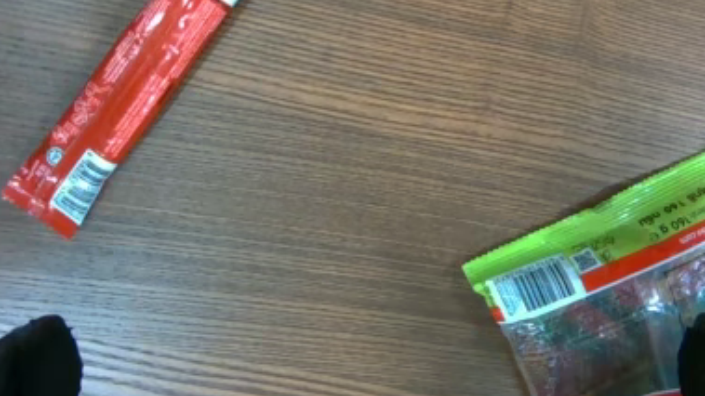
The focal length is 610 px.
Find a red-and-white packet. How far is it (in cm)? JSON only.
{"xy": [53, 188], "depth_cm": 25.3}
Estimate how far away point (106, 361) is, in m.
0.270
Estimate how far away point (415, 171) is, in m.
0.277
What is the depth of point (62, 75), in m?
0.255
